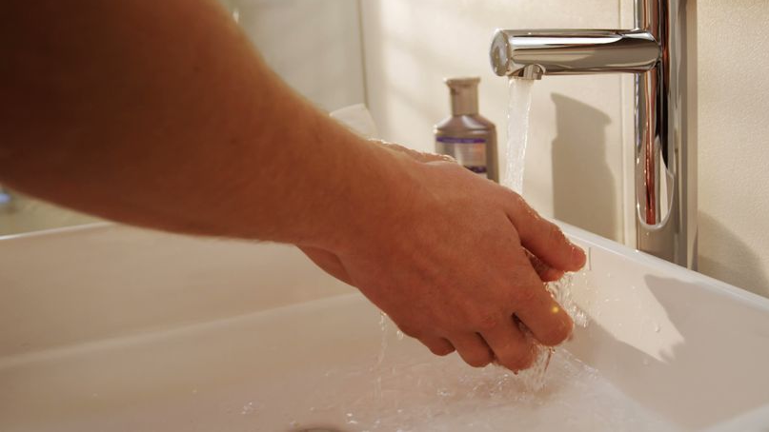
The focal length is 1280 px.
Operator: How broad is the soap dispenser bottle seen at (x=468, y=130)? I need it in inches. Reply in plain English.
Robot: roughly 2.6 inches
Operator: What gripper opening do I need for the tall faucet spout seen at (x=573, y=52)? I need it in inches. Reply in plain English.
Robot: It's about 1.4 inches across.
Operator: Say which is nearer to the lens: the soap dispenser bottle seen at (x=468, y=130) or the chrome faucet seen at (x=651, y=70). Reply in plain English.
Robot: I'd say the chrome faucet.
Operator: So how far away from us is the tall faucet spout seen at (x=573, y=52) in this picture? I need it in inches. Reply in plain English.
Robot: The camera is 40.4 inches from the tall faucet spout seen at (x=573, y=52).
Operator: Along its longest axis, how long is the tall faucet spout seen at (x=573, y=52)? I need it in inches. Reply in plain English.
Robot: Maybe 5.3 inches.
